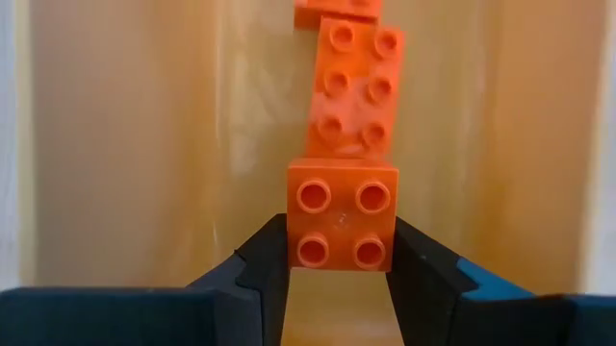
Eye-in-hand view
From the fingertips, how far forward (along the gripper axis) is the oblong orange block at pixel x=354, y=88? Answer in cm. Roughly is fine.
About 1 centimeter

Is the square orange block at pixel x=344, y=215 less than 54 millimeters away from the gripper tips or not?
Yes

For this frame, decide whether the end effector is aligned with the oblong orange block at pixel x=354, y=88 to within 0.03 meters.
No

